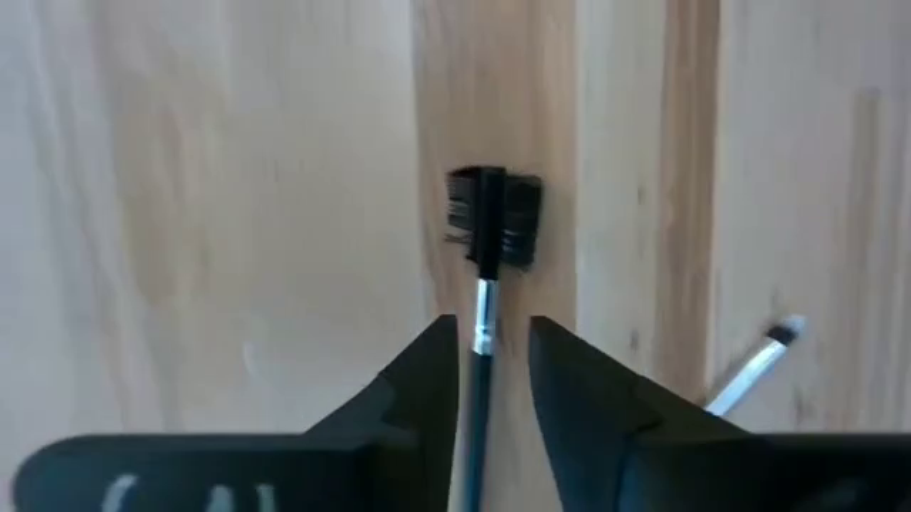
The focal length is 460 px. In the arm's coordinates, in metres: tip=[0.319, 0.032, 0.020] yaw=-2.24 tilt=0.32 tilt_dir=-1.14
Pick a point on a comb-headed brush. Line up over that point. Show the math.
Comb-headed brush: at (486, 270)
Where the gripper would land: (487, 326)
Offset right in the picture: about -0.001 m
Offset up in the picture: about 0.016 m
Picture right, in the arm's axes = (cos(yaw), sin(yaw)) = (cos(-2.24), sin(-2.24)) = (-0.620, -0.784)
Picture up, in the arm's axes = (-sin(yaw), cos(yaw)) = (0.784, -0.620)
Move = offset right * picture right + offset up * picture up = -0.001 * (-0.620, -0.784) + 0.016 * (0.784, -0.620) = (0.013, -0.009) m
Target = tip + move = (0.319, 0.032) + (0.013, -0.009) = (0.332, 0.023) m
Length of the move = sqrt(0.013^2 + (-0.009)^2) = 0.016 m
Lined up before moving (within 0.02 m)? 0.016 < 0.02, so yes
